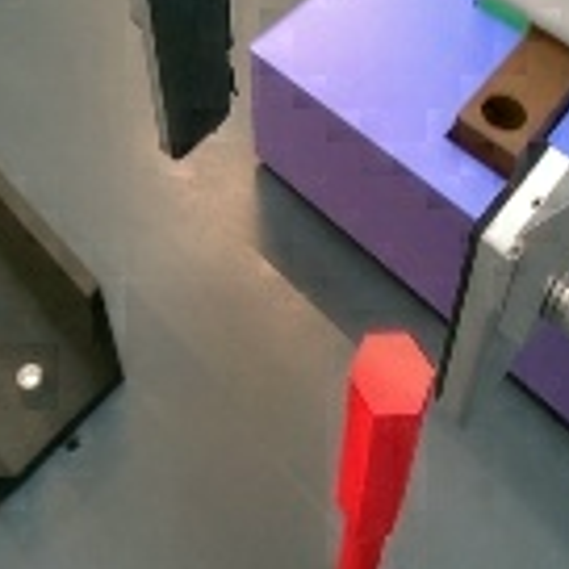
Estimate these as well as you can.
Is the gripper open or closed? The gripper is open.
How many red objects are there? There is one red object.
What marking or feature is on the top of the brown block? A round dark hole
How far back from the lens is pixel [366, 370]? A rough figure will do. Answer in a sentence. Looking through the camera, pixel [366, 370] is about 17 cm away.
